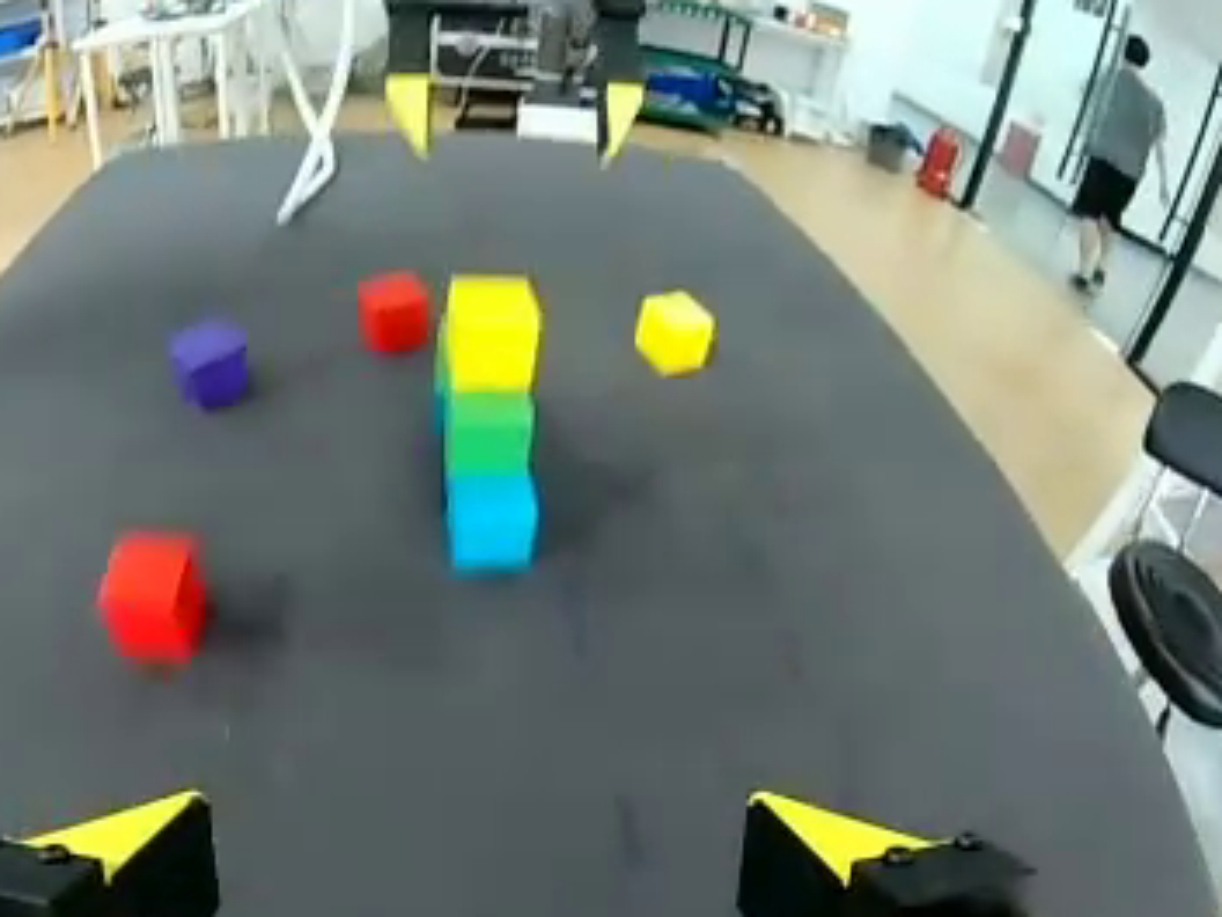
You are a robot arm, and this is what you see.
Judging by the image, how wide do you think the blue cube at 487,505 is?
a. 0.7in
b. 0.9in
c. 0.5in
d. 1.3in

d

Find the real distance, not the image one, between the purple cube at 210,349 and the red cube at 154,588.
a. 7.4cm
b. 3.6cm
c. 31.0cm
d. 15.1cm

d

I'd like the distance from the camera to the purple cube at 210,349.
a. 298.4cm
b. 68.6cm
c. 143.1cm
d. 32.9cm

d

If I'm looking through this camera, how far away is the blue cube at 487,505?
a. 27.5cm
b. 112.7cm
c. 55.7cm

a

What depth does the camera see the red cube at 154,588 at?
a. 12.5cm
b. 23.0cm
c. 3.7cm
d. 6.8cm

b

